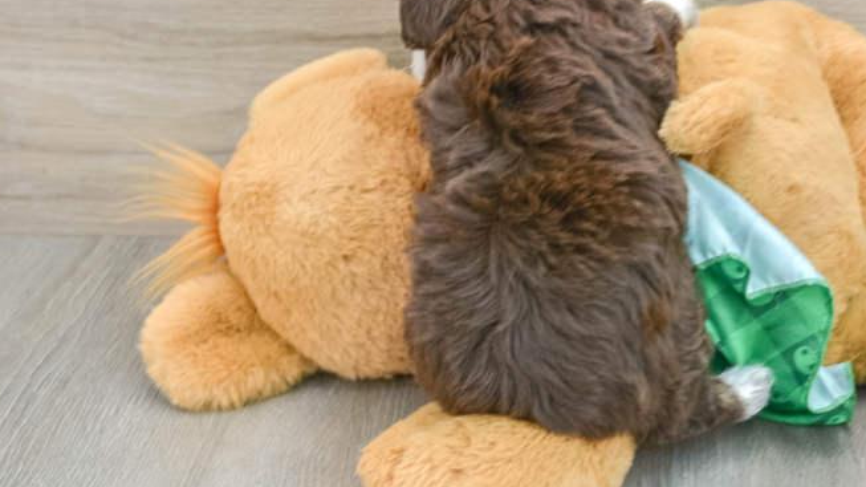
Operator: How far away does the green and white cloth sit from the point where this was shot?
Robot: ~57.1 centimeters
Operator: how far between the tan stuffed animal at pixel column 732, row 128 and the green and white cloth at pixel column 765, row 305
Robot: ~9.0 centimeters
